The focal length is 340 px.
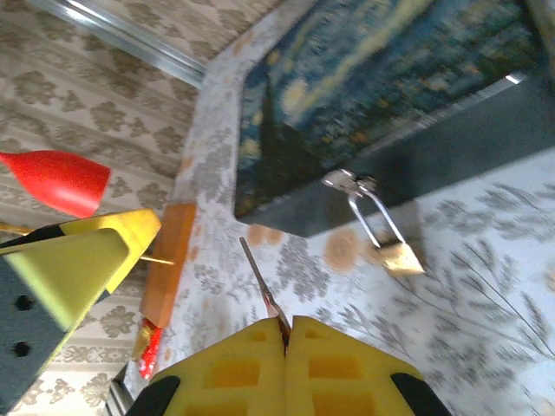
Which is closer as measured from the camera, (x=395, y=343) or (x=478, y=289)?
(x=478, y=289)

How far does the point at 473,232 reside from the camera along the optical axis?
22.5 centimetres

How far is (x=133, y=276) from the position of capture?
0.757 metres

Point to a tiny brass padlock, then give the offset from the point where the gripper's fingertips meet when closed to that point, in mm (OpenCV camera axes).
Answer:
(397,256), offset (82, -1, 147)

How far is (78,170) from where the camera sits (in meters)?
0.445

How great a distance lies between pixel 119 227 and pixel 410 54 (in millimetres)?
212

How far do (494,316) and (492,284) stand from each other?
0.019m

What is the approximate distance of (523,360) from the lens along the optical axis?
18.6cm

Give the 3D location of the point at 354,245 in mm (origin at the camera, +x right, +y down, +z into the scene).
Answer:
(66, 34, 301)

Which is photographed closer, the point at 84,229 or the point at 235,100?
the point at 84,229

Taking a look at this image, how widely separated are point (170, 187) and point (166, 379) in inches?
31.14

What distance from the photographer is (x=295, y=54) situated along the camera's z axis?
0.299 meters

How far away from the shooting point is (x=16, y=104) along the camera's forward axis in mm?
636

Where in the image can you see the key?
[260,282]

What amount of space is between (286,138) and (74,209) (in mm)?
340

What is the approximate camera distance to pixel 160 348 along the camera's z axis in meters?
0.566

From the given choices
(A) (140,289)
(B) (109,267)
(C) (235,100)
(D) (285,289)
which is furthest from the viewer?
(A) (140,289)

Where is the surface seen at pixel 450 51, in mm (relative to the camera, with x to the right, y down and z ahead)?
(89, -81, 174)

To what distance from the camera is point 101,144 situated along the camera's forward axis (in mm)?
724
